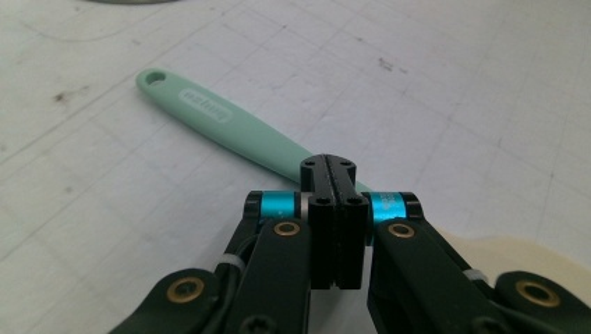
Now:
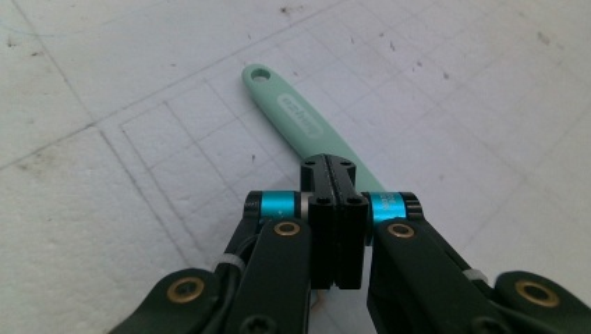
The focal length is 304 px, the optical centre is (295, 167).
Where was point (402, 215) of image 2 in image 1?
on the gripper
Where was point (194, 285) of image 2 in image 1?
on the gripper
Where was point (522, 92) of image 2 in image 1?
[366, 139]
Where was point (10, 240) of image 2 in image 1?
out of view
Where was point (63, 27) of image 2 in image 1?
out of view
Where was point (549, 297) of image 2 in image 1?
on the gripper
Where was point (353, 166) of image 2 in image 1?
on the gripper
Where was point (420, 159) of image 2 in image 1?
hidden
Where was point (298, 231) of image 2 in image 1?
on the gripper
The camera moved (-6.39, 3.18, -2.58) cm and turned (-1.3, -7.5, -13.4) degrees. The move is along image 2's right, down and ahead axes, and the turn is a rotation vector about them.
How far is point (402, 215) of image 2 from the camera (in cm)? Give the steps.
In image 1: it moves with the camera, so can't triangulate
Estimated depth ≈ 7.9 cm
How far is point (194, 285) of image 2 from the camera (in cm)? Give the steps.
In image 1: it moves with the camera, so can't triangulate
Estimated depth ≈ 5.8 cm
